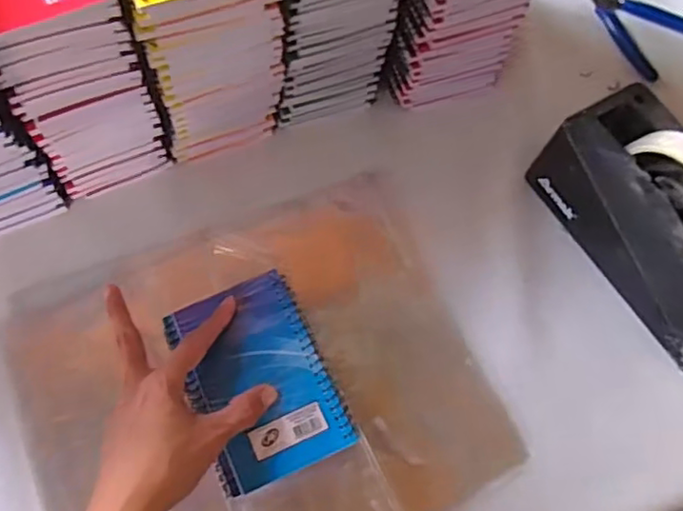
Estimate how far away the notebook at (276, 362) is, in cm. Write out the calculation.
Endpoints: (218, 292), (297, 473)
Real span ≈ 13.4 cm
Span in the image = √((297 − 218)² + (473 − 292)²) = 197 px
Focal length ≈ 620 px
Depth = focal length × real span ÷ span in the image = 620 × 13.4 ÷ 197 = 42.2 cm
